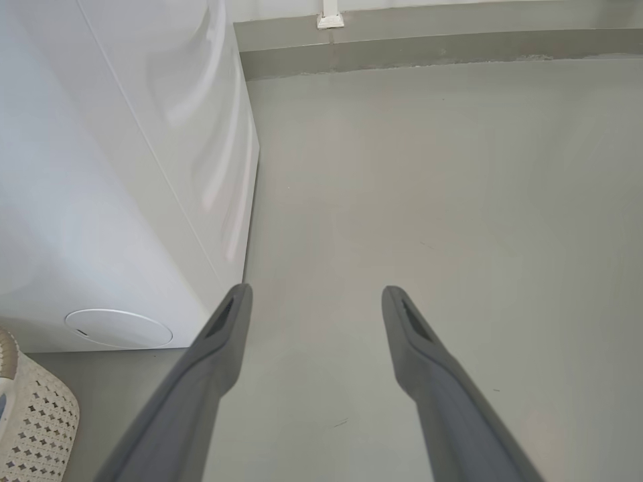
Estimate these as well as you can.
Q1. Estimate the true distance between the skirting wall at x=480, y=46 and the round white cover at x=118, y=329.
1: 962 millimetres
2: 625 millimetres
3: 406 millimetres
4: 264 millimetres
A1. 1

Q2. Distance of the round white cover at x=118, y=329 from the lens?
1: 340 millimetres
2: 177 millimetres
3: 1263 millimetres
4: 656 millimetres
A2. 1

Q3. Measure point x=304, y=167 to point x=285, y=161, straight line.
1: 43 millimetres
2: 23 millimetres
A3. 1

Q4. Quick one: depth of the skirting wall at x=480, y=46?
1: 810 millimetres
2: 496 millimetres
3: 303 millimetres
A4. 1

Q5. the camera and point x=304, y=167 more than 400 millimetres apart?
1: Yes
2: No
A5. 1

